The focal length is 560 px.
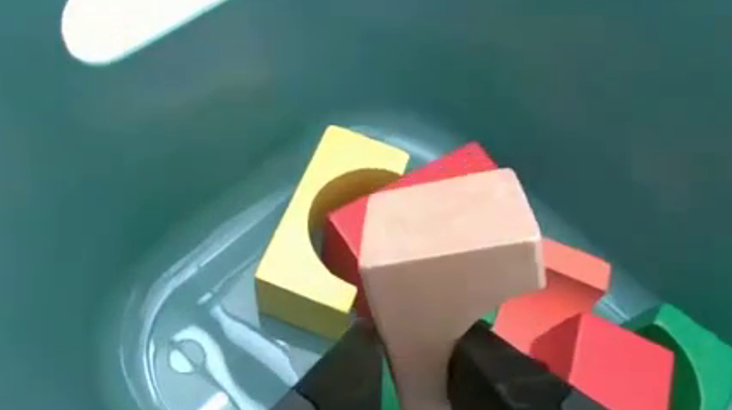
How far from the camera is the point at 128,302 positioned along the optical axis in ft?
0.562

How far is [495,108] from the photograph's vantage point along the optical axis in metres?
0.197

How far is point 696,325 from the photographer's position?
6.73 inches

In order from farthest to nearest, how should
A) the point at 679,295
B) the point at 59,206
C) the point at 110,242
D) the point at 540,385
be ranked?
1. the point at 679,295
2. the point at 110,242
3. the point at 59,206
4. the point at 540,385

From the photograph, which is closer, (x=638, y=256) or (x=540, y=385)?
(x=540, y=385)

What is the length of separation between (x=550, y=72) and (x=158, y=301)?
0.144 m

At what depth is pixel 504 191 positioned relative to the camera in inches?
3.90

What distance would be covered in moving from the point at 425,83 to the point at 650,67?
0.245 ft

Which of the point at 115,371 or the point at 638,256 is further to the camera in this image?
the point at 638,256

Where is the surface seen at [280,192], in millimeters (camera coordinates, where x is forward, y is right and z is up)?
(204, -31, 4)

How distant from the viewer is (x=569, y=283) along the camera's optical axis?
170mm

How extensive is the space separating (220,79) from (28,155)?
55 mm

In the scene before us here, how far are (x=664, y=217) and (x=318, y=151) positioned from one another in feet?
0.366

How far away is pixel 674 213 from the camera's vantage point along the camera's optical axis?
0.174 m

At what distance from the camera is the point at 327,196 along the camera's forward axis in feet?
0.588

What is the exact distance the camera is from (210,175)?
17.9 centimetres

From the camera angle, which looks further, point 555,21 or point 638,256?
point 638,256

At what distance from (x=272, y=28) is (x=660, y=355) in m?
0.138

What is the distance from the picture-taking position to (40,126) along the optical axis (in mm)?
122

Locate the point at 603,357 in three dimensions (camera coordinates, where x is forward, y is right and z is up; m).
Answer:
(0.138, 0.060, -0.039)

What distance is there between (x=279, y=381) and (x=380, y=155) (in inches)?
3.11

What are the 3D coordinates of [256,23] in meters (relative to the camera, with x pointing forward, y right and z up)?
(0.156, -0.030, 0.050)

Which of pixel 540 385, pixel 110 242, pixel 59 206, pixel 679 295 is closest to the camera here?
pixel 540 385
